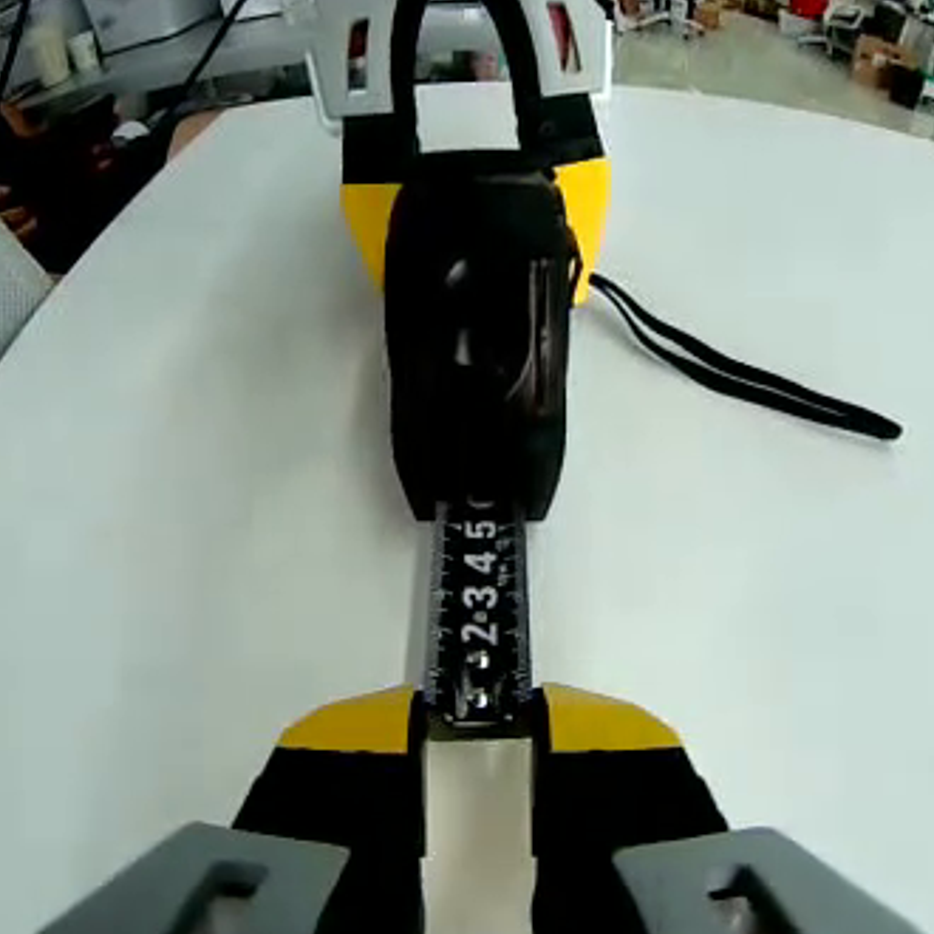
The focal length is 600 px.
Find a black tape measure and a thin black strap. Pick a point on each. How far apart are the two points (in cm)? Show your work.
Black tape measure: pixel (479, 649), depth ~ 12.2 cm
Thin black strap: pixel (723, 375), depth ~ 20.7 cm
Offset across the image ~ 10.9 cm
Depth offset = 20.7 - 12.2 = 8.5 cm
Straight-line distance = sqrt(offset across the image**2 + depth offset**2) = sqrt(10.9**2 + 8.5**2) = 13.8 cm
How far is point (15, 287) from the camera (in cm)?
26.0
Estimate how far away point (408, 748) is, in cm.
8.1
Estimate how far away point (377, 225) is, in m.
0.169
